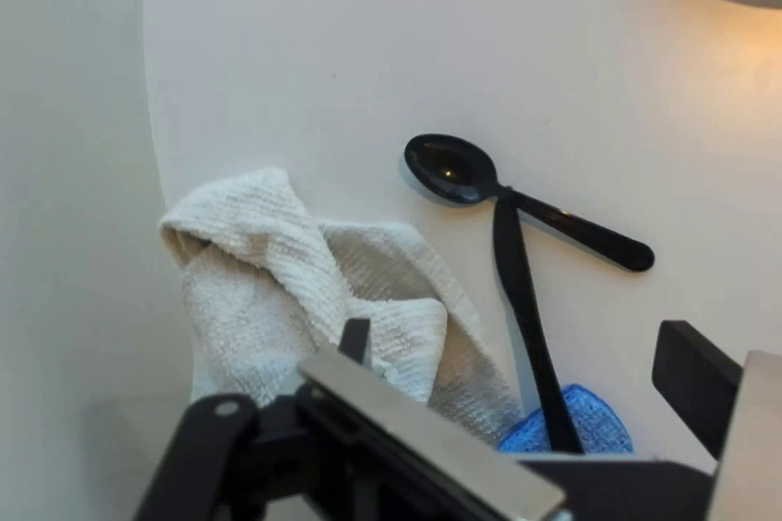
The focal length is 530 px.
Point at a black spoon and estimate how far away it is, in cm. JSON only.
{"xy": [452, 167], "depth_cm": 32.4}
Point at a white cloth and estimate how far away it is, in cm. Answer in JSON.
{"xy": [288, 273], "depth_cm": 29.8}
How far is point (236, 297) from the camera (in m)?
0.316
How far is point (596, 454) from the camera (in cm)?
30.3
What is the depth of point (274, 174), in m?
0.335
